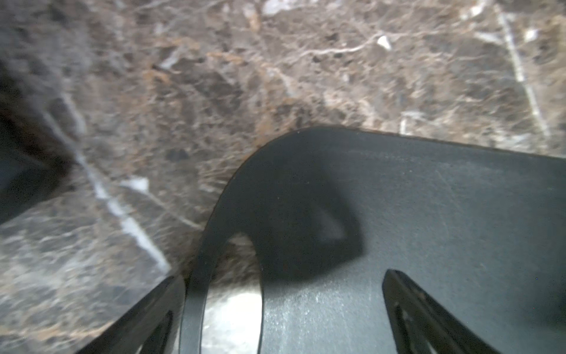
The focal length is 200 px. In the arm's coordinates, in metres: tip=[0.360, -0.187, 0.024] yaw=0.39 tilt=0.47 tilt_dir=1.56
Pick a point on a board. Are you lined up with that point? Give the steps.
Board: pixel (429, 199)
Spot straight below the gripper: (277, 275)
Gap right in the picture ≈ 0.089 m
Gap up in the picture ≈ 0.035 m
Picture right, in the arm's axes = (cos(yaw), sin(yaw)) = (cos(0.39), sin(0.39)) = (0.925, 0.380)
Picture up, in the arm's axes = (-sin(yaw), cos(yaw)) = (-0.380, 0.925)
Move = gap right × picture right + gap up × picture up = 0.089 × (0.925, 0.380) + 0.035 × (-0.380, 0.925) = (0.069, 0.066) m
Target = tip + move = (0.360, -0.187) + (0.069, 0.066) = (0.429, -0.121) m
Length of the move = √(0.069² + 0.066²) = 0.095 m
Lined up (within 0.02 m)? 0.095 ≥ 0.02, so no
